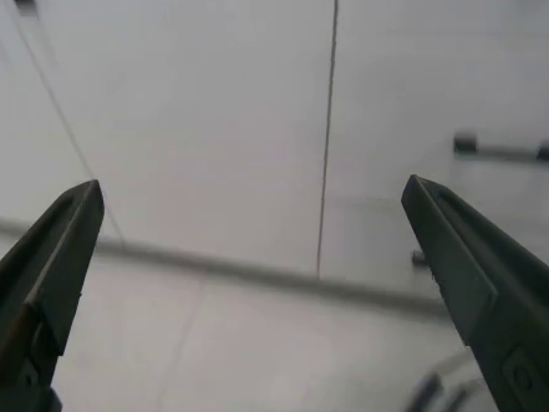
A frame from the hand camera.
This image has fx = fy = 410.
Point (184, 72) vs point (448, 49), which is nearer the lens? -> point (448, 49)
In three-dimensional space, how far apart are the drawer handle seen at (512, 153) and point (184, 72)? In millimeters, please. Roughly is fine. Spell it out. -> three hundred eighty-one millimetres
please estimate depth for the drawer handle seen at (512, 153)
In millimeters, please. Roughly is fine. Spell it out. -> four hundred seventy-nine millimetres
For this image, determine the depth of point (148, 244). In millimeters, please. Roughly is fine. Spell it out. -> seven hundred eighty-seven millimetres
